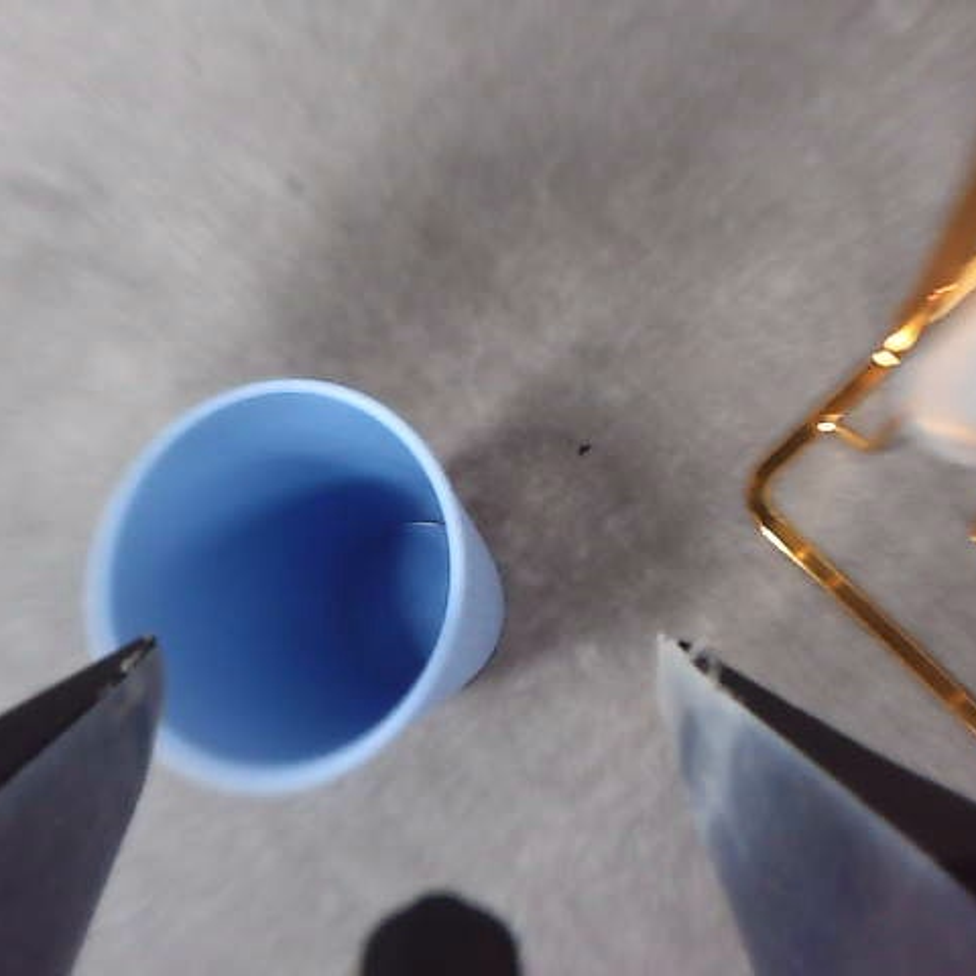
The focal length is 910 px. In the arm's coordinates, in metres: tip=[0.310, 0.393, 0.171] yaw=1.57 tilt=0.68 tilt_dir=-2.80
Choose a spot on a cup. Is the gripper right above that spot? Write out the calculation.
Cup: pixel (287, 537)
Spot straight below the gripper: (552, 698)
Gap right in the picture ≈ -0.068 m
Gap up in the picture ≈ 0.043 m
Picture right, in the arm's axes = (cos(yaw), sin(yaw)) = (cos(1.57), sin(1.57)) = (0.001, 1.000)
Picture up, in the arm's axes = (-sin(yaw), cos(yaw)) = (-1.000, 0.001)
Move = gap right × picture right + gap up × picture up = -0.068 × (0.001, 1.000) + 0.043 × (-1.000, 0.001) = (-0.043, -0.068) m
New position = tip + move = (0.310, 0.393) + (-0.043, -0.068) = (0.267, 0.325) m
Length of the move = √((-0.043)² + (-0.068)²) = 0.080 m
Lined up (within 0.02 m)? 0.080 ≥ 0.02, so no
